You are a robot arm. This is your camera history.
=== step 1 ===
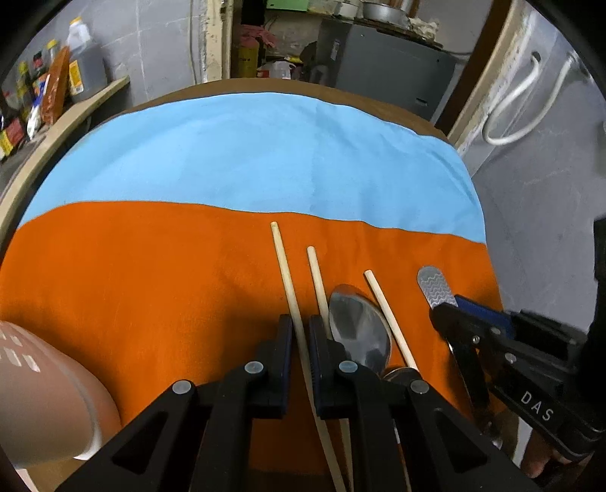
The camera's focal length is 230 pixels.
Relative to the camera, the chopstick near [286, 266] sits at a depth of 13.1 cm.
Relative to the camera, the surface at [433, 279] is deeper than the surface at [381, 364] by 3.2 cm.
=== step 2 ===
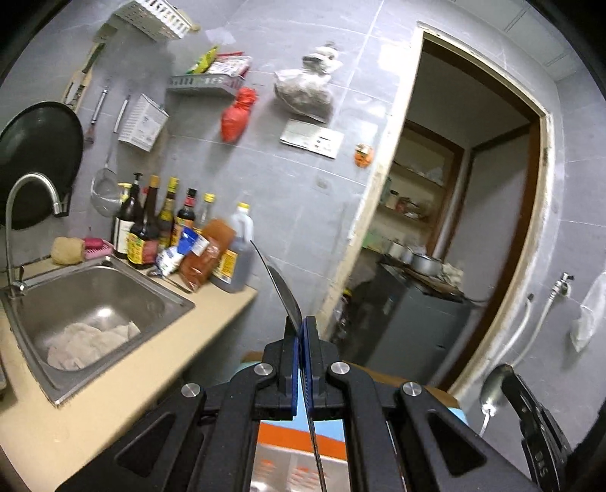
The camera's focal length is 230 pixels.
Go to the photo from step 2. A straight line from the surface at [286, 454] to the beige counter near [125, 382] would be 26.7 cm long.
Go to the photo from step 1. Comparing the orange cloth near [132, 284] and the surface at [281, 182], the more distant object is the surface at [281, 182].
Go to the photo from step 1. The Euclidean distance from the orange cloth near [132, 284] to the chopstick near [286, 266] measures 9.1 cm.
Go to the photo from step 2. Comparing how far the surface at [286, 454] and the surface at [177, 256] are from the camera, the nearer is the surface at [286, 454].
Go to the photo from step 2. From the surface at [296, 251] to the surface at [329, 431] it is 51.1 cm.
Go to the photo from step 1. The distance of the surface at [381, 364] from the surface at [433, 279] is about 7.4 cm.
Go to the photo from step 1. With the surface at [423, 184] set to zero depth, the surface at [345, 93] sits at 5.1 cm.
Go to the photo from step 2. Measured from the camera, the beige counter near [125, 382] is 24.2 cm away.
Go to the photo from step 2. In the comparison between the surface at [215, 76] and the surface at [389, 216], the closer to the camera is the surface at [215, 76].
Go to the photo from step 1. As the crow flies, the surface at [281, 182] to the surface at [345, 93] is 19.0 cm.
